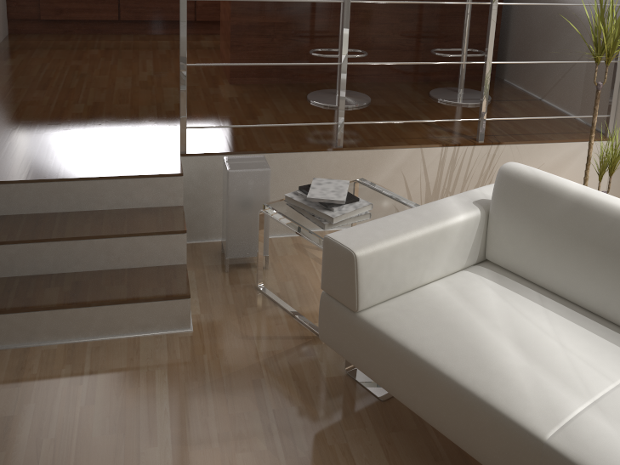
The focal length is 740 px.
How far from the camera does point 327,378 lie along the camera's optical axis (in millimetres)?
2765

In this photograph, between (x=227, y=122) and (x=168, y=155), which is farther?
(x=227, y=122)

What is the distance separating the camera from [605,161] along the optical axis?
3.23 metres

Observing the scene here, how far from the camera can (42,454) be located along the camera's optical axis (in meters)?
2.40

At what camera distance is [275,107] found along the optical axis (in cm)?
423

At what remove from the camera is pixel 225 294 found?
10.7 feet

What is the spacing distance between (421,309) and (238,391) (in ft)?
2.32

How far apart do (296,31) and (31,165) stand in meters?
2.00

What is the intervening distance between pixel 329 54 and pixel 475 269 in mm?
2056

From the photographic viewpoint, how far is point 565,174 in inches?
157

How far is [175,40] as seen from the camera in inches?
232

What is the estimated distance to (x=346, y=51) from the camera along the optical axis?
344cm

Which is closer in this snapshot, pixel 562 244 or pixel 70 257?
pixel 562 244

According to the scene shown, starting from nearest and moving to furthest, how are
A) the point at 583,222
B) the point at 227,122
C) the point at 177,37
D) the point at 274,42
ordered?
the point at 583,222 < the point at 227,122 < the point at 274,42 < the point at 177,37

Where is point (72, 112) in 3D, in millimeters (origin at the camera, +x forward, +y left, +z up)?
(3991, 1275, 640)

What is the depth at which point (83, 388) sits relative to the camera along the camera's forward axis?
8.79 ft

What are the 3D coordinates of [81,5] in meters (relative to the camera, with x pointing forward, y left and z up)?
(5.84, 1.85, 1.81)

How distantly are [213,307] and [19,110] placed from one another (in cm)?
170

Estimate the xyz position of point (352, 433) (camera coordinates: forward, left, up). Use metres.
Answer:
(2.52, -0.14, -0.62)

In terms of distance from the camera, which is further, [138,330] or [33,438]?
[138,330]

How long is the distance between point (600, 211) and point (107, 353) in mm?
1792

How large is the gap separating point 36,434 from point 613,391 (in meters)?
1.70

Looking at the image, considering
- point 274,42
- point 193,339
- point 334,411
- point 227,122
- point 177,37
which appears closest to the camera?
point 334,411
